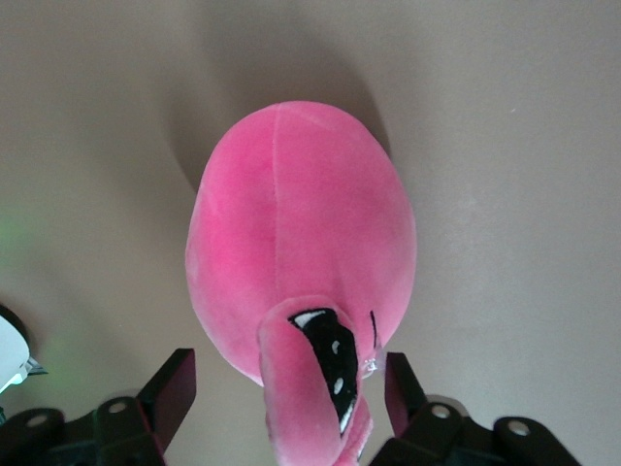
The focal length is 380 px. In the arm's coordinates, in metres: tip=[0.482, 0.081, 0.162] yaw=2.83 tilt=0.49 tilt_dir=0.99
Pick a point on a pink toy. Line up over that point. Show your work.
Pink toy: pixel (301, 254)
Going straight down, the gripper lands at: (327, 211)
Error right in the picture ≈ 0.002 m
Error up in the picture ≈ 0.046 m (measured in the arm's xy plane; from this camera angle, the point appears below the landing spot)
Picture right, in the arm's axes = (cos(yaw), sin(yaw)) = (cos(2.83), sin(2.83)) = (-0.952, 0.307)
Picture up, in the arm's axes = (-sin(yaw), cos(yaw)) = (-0.307, -0.952)
Move = error right · picture right + error up · picture up = 0.002 · (-0.952, 0.307) + 0.046 · (-0.307, -0.952) = (-0.016, -0.043) m
New position = tip + move = (0.482, 0.081) + (-0.016, -0.043) = (0.466, 0.038) m
Distance to move = √((-0.016)² + (-0.043)²) = 0.046 m
Already lined up (within 0.02 m)? 0.046 ≥ 0.02, so no
